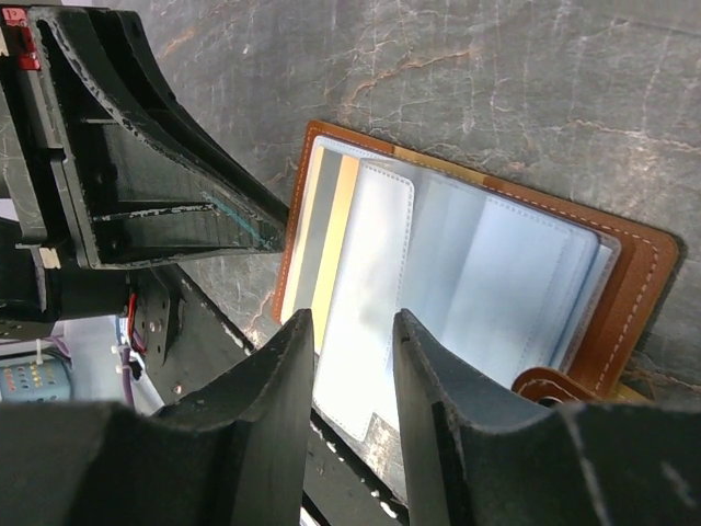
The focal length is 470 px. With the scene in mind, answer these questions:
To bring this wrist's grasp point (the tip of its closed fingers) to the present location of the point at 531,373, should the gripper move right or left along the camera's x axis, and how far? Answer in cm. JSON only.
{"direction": "right", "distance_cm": 4.7}

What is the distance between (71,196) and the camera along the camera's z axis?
7.61 inches

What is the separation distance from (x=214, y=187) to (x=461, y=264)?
110 mm

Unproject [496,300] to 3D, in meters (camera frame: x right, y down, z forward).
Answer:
(0.045, 0.012, 0.146)

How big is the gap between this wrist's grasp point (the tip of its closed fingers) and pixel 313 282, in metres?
0.070

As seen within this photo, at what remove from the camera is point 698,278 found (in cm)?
11.4

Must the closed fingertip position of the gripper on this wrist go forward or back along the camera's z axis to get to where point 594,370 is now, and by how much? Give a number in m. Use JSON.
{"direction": "back", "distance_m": 0.023}

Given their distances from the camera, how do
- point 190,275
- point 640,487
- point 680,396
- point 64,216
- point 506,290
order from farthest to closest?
1. point 190,275
2. point 64,216
3. point 506,290
4. point 680,396
5. point 640,487

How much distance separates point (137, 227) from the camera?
0.208 meters

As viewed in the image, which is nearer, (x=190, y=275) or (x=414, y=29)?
(x=414, y=29)

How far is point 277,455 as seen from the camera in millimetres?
82

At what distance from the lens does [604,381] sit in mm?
125

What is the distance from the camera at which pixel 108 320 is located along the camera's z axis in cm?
52.0

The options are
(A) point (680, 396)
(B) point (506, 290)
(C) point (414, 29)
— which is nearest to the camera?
(A) point (680, 396)

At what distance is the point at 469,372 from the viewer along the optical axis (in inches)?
3.72

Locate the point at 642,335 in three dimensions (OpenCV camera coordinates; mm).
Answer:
(78, 19, 124)

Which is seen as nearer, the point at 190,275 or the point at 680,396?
the point at 680,396

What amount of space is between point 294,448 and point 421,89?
13.4cm

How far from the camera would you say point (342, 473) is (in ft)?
0.739

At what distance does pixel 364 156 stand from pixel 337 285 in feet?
0.182

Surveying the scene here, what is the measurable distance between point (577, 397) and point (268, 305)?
183 mm

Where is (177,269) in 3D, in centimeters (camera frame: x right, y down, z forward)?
(-13.3, 0.5, 36.8)

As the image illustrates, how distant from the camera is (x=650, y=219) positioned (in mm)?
121

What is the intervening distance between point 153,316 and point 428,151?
29.9 centimetres

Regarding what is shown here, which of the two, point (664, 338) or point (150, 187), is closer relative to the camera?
point (664, 338)

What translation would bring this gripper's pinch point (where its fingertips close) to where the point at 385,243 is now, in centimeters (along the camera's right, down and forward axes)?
(1.2, -2.5, 3.2)

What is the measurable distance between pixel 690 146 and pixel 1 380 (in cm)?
81.7
